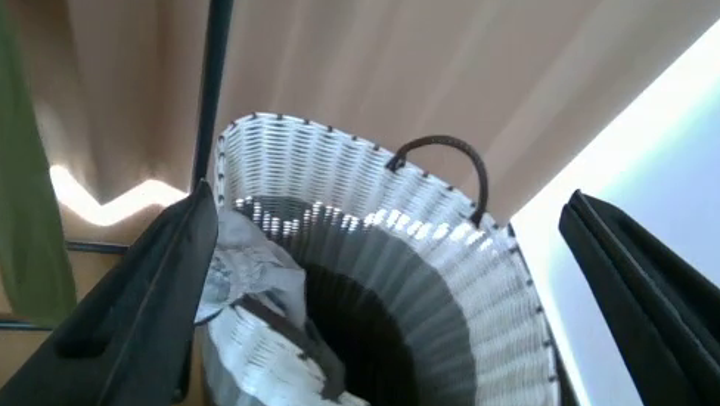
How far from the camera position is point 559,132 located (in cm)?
95.3

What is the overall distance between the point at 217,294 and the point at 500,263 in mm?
386

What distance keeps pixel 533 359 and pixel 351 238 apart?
356 mm

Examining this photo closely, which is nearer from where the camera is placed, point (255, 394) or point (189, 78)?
point (255, 394)

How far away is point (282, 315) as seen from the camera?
0.45 meters

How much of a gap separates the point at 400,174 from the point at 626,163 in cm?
51.1

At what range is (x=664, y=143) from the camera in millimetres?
869

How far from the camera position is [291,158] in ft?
2.37

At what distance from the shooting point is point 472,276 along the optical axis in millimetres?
683

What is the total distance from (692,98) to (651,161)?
0.411 feet

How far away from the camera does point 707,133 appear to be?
0.81 metres

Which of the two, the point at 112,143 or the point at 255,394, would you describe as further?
the point at 112,143

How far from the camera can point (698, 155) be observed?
0.82 meters

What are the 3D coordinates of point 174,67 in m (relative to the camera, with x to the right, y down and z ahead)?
(-0.292, -0.214, 0.762)

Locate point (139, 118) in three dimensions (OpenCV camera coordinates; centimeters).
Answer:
(-38.6, -14.7, 84.1)

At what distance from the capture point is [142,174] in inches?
37.55

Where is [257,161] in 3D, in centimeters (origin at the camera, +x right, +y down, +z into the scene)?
(-15.0, -6.0, 70.6)

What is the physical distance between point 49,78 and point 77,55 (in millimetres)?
68

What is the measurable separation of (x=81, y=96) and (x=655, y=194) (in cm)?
101.9

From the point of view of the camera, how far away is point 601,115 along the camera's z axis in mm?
913
